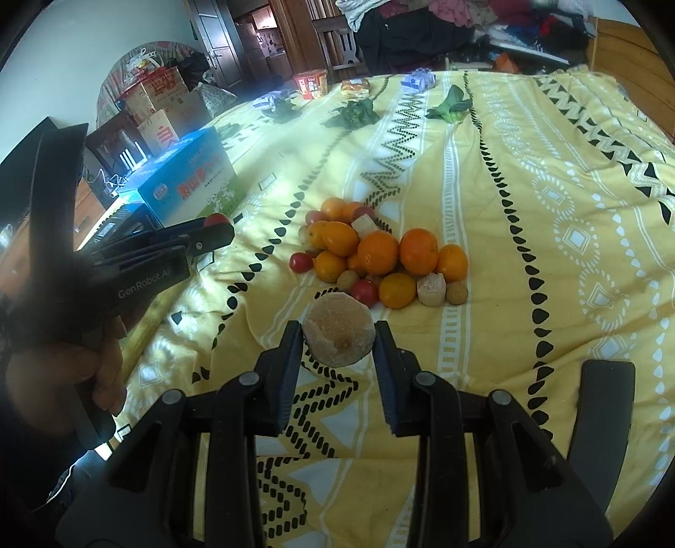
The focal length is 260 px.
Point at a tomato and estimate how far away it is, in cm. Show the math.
Position in the image: (364, 290)
Endpoints: (354, 284), (378, 300)
Size in pixels = √((378 - 354)² + (300 - 284)²) = 29 px
True size ≈ 2.9 cm
Distance from the camera = focal length × true size / size in pixels = 260 × 2.9 / 29 = 26.0 cm
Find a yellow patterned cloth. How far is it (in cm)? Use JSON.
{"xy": [549, 183], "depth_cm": 28.8}
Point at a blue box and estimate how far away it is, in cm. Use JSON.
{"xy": [193, 181], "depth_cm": 33.8}
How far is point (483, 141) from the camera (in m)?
0.40
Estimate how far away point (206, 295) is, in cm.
30.5
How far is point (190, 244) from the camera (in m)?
0.15
